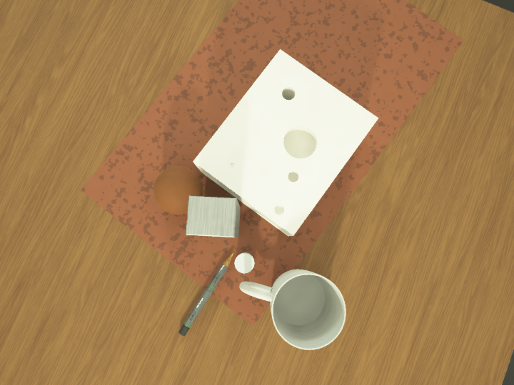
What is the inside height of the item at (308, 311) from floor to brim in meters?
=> 0.103
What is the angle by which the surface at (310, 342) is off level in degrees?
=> 89
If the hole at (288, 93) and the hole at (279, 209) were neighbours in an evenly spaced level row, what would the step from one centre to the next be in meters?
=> 0.153
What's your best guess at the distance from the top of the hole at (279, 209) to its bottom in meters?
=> 0.004
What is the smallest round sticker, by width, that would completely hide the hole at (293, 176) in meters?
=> 0.014
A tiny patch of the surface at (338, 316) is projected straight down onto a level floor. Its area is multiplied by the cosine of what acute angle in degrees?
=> 89
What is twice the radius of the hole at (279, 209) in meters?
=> 0.013
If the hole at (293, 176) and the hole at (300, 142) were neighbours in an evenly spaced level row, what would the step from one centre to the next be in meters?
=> 0.046
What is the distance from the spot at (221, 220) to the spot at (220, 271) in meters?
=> 0.137
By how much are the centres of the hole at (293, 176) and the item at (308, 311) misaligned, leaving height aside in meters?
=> 0.161
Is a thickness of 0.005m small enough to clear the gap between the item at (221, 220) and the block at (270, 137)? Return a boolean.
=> True
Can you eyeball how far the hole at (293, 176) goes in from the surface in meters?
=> 0.009
